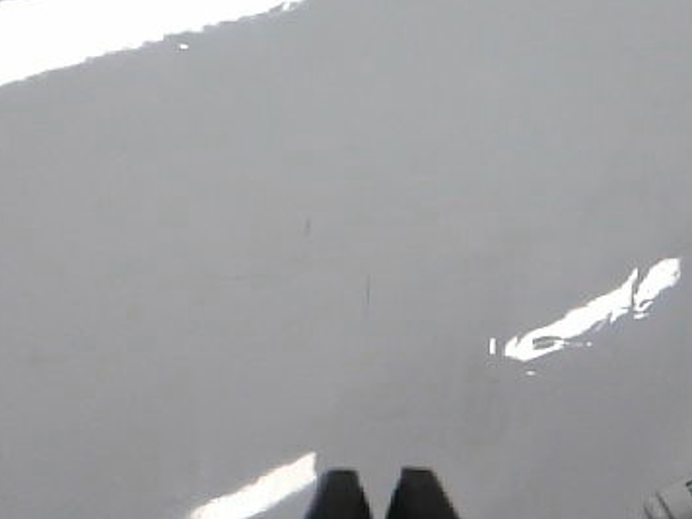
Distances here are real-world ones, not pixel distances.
The segment joining the spot at pixel (x=218, y=329) and the spot at pixel (x=329, y=210) has a length of 68 mm.
Comparing the spot at pixel (x=329, y=210) and the spot at pixel (x=67, y=449), the more distant object is the spot at pixel (x=329, y=210).
In camera coordinates, the spot at pixel (x=477, y=51) has a depth of 437 mm.
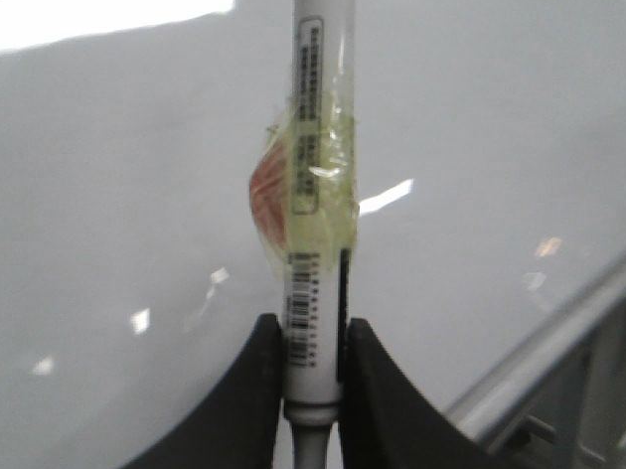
The segment joining the spot at pixel (x=259, y=382) and the spot at pixel (x=123, y=84) has a length of 128 mm.
Comparing the spot at pixel (x=482, y=161) and the spot at pixel (x=259, y=382), the more distant object is the spot at pixel (x=482, y=161).
In camera coordinates, the spot at pixel (x=321, y=233) has a depth of 104 mm.
